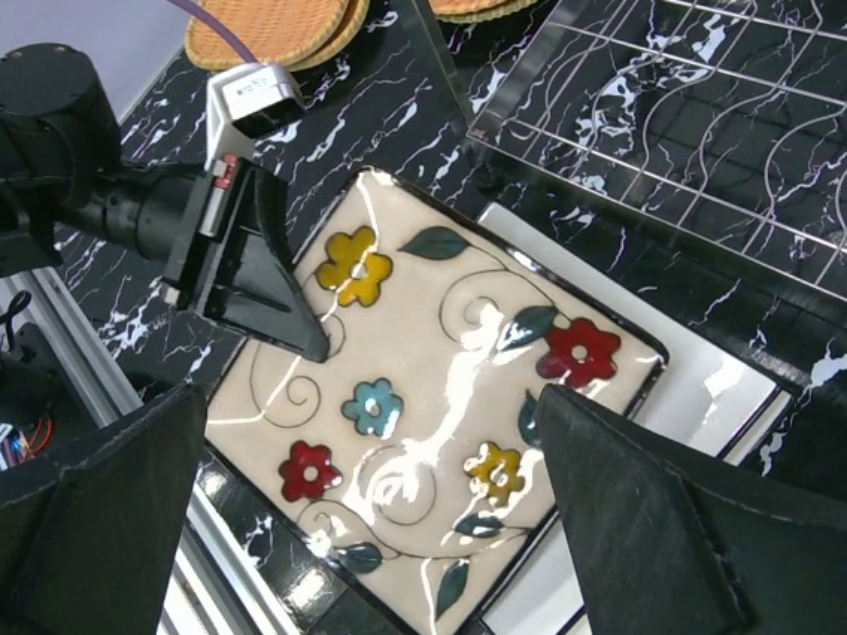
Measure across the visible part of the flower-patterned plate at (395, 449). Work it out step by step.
Actual size ~ 21.4 cm
Opposite edges: (307, 543), (522, 256)
Size in pixels = sqrt((522 - 307)**2 + (543 - 256)**2) = 359 px
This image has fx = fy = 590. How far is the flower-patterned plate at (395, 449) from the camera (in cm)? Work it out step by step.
Distance from the camera = focal length * actual size / size in pixels = 590 * 21.4 / 359 = 35.2 cm
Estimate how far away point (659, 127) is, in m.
0.422
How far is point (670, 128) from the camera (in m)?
0.419
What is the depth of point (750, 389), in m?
0.318
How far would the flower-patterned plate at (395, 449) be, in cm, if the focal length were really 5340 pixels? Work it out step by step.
Distance from the camera = focal length * actual size / size in pixels = 5340 * 21.4 / 359 = 318.3 cm
